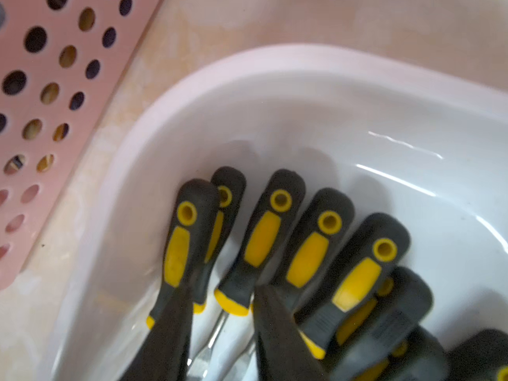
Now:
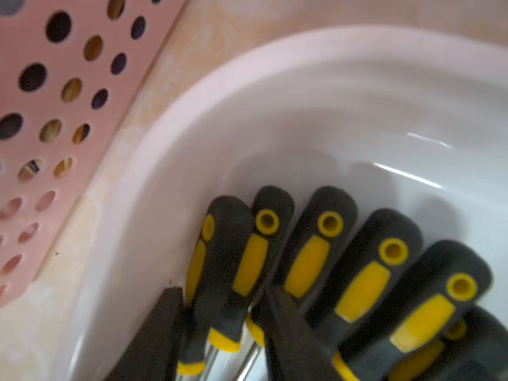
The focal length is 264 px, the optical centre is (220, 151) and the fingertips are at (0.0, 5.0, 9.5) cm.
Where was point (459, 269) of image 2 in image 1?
[382, 234]
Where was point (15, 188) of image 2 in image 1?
[1, 180]
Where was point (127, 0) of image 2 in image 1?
[96, 15]
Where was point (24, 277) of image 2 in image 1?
[12, 267]
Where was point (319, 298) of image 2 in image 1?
[277, 270]
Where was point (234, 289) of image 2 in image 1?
[204, 261]
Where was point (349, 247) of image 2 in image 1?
[299, 221]
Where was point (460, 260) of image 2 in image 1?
[384, 227]
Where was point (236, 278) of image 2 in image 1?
[207, 252]
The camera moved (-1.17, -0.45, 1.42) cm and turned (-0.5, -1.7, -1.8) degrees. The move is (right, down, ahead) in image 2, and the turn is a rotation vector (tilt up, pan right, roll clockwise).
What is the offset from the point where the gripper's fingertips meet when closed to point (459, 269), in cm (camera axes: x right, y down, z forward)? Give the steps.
Match in image 1: (382, 234)
Lens distortion: small
Without the rotation = (382, 234) rotated by (0.5, 1.7, 1.8) degrees = (390, 238)
Parallax in x = 390 - 459 = -69 px
Pixels from centre = 390 - 220 = 170 px
Depth = (focal length × move right - pixels from centre × move ahead) / parallax = (264 × (-1.17) - 170 × 1.42) / (-69) = (-308.88 - 241.4) / (-69) = -550.28 / (-69) = 8.0 cm
Right of the camera ≈ 7.2 cm
Down from the camera ≈ 3.3 cm
From the fingertips = (right, down, depth) - fingertips = (7.2, 3.3, 8.0) - (0.0, 5.0, 9.5) = (7.2, -1.7, -1.5) cm
Between the fingers? no
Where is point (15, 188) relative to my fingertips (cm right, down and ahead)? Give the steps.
Match in image 1: (1, 180)
Lens distortion: small
Without the rotation = (1, 180) rotated by (0.5, 1.7, 1.8) degrees = (13, 170)
Parallax in y = 170 - 188 = -18 px
Pixels from centre = 170 - 151 = 19 px
Depth = (focal length × move down - pixels from centre × move ahead) / parallax = (264 × (-0.45) - 19 × 1.42) / (-18) = (-118.8 - 26.98) / (-18) = -145.78 / (-18) = 8.1 cm
Right of the camera = (x - centre x) × depth / focal length = (15 - 220) × 8.1 / 264 = -6.3 cm
Down from the camera = (y - centre y) × depth / focal length = (188 - 151) × 8.1 / 264 = 1.1 cm
From the fingertips = (right, down, depth) - fingertips = (-6.3, 1.1, 8.1) - (0.0, 5.0, 9.5) = (-6.3, -3.9, -1.4) cm
Between the fingers? no
